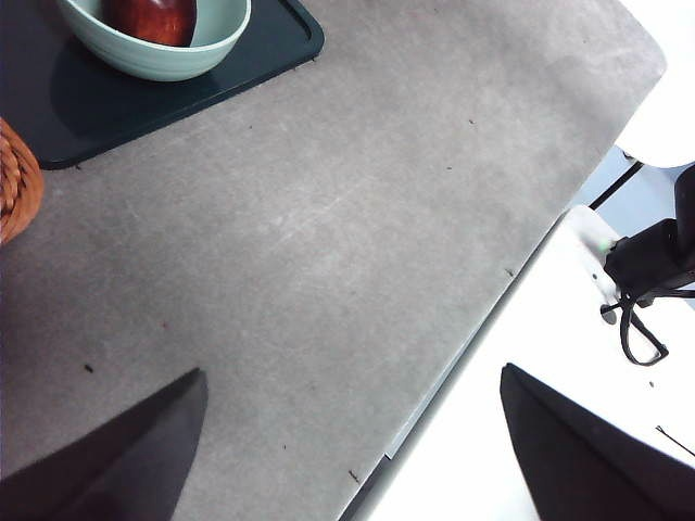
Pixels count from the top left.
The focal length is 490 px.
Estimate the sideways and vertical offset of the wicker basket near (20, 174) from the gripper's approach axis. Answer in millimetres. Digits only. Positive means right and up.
(-150, 30)
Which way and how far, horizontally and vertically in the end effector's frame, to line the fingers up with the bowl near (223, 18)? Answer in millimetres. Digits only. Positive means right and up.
(-95, 109)
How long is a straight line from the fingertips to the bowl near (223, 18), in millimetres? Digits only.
318
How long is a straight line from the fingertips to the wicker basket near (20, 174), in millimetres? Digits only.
191
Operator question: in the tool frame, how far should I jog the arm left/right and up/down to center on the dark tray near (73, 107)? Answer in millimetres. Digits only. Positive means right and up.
(-176, 52)
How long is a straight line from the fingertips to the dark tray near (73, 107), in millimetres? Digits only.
284
